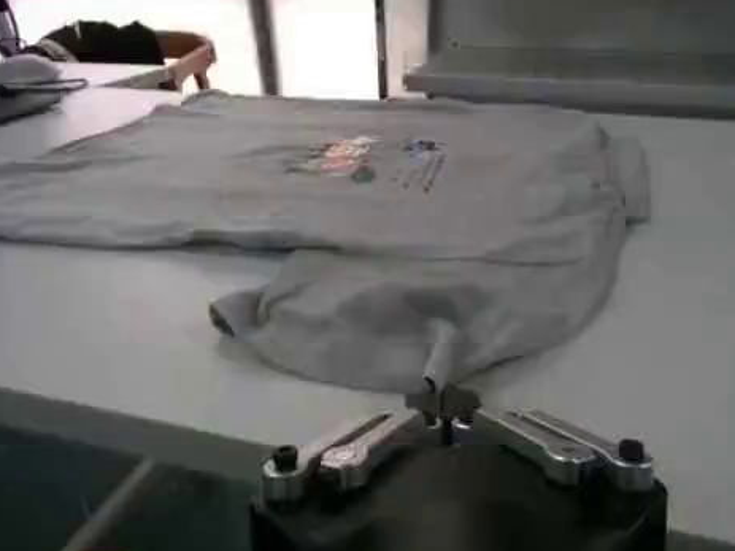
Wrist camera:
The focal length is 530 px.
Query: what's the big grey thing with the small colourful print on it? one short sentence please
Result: it's a grey t-shirt spread out on the table.
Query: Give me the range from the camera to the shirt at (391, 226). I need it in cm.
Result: 37.9 centimetres
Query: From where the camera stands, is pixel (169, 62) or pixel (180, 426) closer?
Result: pixel (180, 426)
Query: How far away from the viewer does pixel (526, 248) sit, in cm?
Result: 33.6 centimetres
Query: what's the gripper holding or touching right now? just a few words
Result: part of the grey shirt
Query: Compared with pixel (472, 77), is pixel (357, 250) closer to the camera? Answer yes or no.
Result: yes
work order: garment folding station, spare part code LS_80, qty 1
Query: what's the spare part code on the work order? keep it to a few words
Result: LS_80
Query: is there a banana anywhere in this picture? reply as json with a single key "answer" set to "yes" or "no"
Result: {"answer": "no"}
